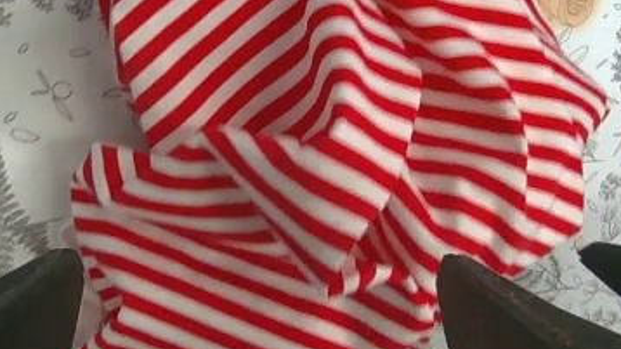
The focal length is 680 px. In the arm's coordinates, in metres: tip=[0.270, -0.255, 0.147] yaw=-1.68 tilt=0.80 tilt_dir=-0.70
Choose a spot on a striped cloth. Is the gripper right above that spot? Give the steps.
Striped cloth: pixel (229, 254)
Where the gripper would land: (174, 215)
Gap right in the image: about 0.013 m
Gap up in the image: about -0.011 m
Image right, in the arm's axes = (cos(yaw), sin(yaw)) = (cos(-1.68), sin(-1.68)) = (-0.109, -0.994)
Image up, in the arm's axes = (-sin(yaw), cos(yaw)) = (0.994, -0.109)
Move = gap right * image right + gap up * image up = 0.013 * (-0.109, -0.994) + (-0.011) * (0.994, -0.109) = (-0.012, -0.012) m
Target = tip + move = (0.270, -0.255) + (-0.012, -0.012) = (0.258, -0.267) m
Distance to move = sqrt((-0.012)^2 + (-0.012)^2) = 0.017 m
Lined up (within 0.02 m)? 0.017 < 0.02, so yes
